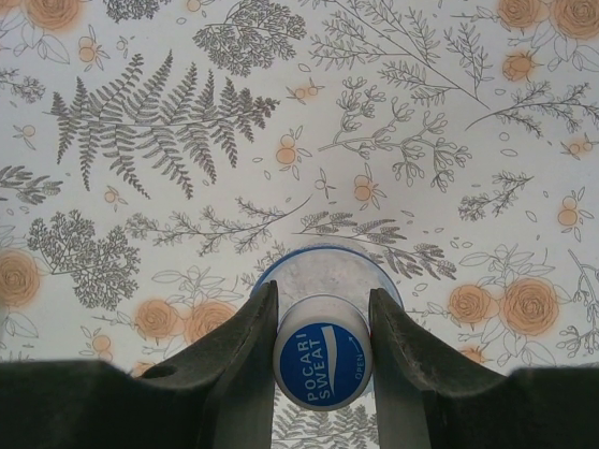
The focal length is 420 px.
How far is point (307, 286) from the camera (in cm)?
15.9
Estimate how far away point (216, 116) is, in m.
0.288
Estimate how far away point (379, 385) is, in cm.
11.5
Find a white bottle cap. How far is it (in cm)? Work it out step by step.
Location: (323, 355)
Edges: (323, 294), (323, 409)
Size in pixels = 409 - 294 = 115 px
True size: about 3.4 cm
Distance = focal length * true size / size in pixels = 420 * 3.4 / 115 = 12.4 cm
